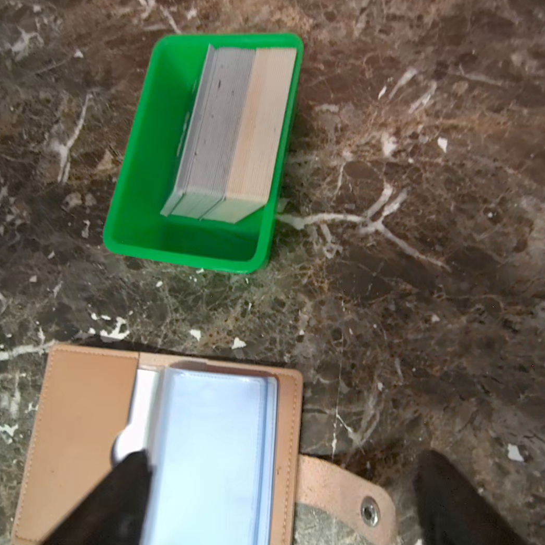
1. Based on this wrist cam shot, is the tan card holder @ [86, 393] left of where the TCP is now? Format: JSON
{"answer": true}
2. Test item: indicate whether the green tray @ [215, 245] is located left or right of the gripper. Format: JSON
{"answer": "left"}
